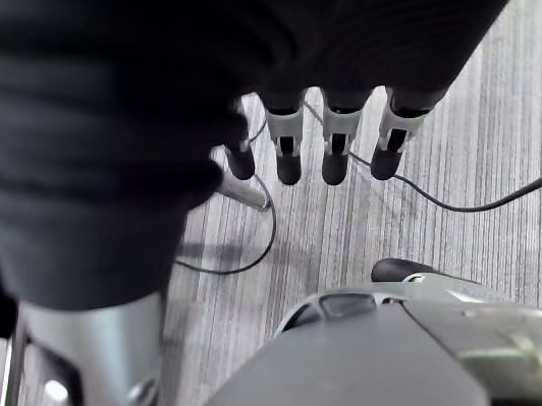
Comparing how far pixel 152,370 and pixel 263,296 are from the camera, the nearer is pixel 152,370.
Weighing pixel 127,229 against pixel 384,279 for camera distance, the nearer is pixel 127,229.
Pixel 373,39 sits 80 mm from the camera.
Pixel 351,330 has a depth from the camera of 104 mm.
The distance separating pixel 373,39 and pixel 358,99 is roughly 51 mm.
As far as I can tell, pixel 358,99 is 129 mm from the camera.
Going straight from pixel 384,279 to pixel 351,330 covers 421 mm.
